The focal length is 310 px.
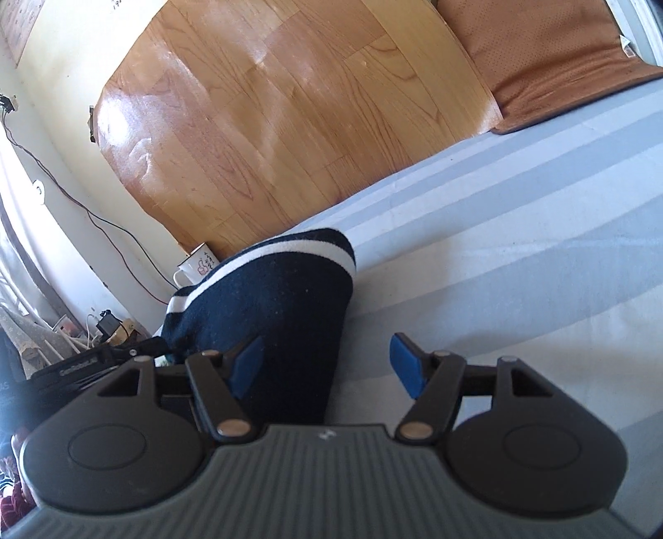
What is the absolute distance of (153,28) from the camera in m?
0.423

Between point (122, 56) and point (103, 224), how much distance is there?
0.481m

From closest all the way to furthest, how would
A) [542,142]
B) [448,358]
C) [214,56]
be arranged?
1. [448,358]
2. [542,142]
3. [214,56]

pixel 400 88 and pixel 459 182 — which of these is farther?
pixel 400 88

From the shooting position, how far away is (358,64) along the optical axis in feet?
1.384

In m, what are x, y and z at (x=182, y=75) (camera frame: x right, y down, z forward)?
(-0.283, -0.373, 0.480)

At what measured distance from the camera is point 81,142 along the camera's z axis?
0.610 metres

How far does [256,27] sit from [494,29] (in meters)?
0.398

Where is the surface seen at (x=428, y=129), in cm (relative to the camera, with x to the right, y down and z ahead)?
(17.2, -22.4, 46.4)

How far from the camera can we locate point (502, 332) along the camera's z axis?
14.0cm

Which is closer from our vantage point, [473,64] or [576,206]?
[576,206]

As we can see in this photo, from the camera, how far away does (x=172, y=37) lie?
433 millimetres

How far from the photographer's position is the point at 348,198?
0.569 meters

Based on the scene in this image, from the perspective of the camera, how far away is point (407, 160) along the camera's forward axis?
1.663 ft

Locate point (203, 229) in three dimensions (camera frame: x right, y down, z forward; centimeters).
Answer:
(-28.9, -8.1, 69.0)

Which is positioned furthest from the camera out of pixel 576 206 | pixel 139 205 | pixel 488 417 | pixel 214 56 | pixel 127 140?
pixel 139 205

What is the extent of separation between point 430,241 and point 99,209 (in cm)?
90.3

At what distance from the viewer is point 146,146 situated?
1.904ft

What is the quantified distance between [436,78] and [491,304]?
40.8cm

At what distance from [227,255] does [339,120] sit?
16.39 inches

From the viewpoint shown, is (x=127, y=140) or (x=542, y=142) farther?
(x=127, y=140)

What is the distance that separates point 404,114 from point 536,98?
0.232 m

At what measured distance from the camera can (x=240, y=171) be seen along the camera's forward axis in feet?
1.925
